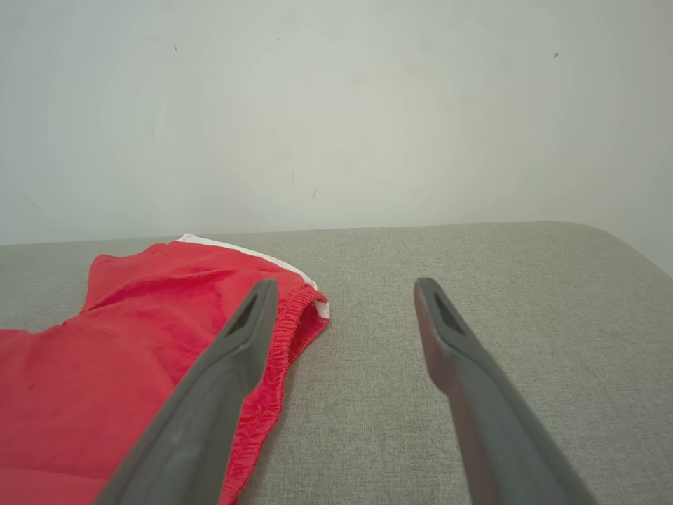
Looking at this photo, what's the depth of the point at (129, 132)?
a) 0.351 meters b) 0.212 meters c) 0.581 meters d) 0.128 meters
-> c) 0.581 meters
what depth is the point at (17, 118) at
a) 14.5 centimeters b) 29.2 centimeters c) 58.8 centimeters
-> c) 58.8 centimeters
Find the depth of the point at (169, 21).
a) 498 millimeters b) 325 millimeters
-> a) 498 millimeters
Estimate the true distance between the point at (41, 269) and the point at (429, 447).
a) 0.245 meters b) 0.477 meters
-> b) 0.477 meters
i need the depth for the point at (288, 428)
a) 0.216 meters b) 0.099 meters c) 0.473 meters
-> a) 0.216 meters
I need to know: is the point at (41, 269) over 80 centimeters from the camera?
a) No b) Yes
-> a) No
